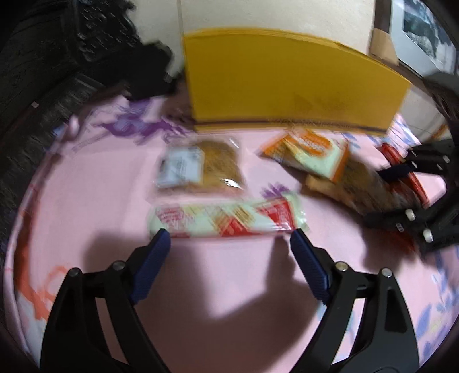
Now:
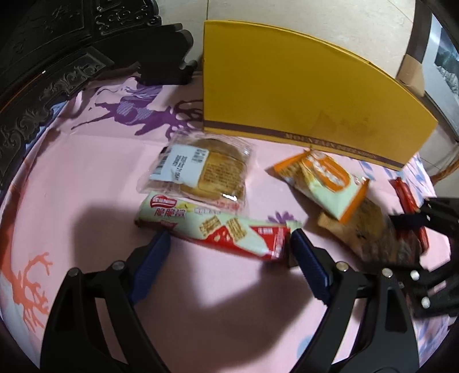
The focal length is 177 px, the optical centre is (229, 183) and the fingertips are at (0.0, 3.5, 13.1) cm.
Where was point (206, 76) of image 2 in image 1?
[192, 84]
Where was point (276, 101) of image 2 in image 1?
[253, 93]
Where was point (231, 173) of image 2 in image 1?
[228, 164]
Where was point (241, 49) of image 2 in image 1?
[217, 56]
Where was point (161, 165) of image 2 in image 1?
[165, 171]
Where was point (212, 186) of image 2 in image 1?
[214, 178]
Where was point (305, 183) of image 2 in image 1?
[294, 158]
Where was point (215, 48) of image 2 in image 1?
[196, 60]
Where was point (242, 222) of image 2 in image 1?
[246, 207]
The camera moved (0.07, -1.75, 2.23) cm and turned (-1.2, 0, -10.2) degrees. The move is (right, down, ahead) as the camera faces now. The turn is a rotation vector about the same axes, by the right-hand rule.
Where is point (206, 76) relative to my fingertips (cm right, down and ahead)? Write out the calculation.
Same point in image 1: (192, 84)
Lens distortion: too large to triangulate
Depth ≈ 13.4 cm
Right of the camera ≈ -2.0 cm
Down from the camera ≈ -9.3 cm
Offset = (right, down, depth) − fingertips = (-2.0, -9.3, 13.4) − (0.0, 3.5, 13.1) = (-2.0, -12.8, 0.3) cm
Would the fingertips close on that exact spot? no
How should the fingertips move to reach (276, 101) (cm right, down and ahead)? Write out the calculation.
Same point in image 1: (253, 93)
Lens distortion: too large to triangulate
Depth ≈ 14.6 cm
Right of the camera ≈ 4.4 cm
Down from the camera ≈ -7.5 cm
Offset = (right, down, depth) − fingertips = (4.4, -7.5, 14.6) − (0.0, 3.5, 13.1) = (4.4, -11.0, 1.5) cm
Would the fingertips close on that exact spot? no
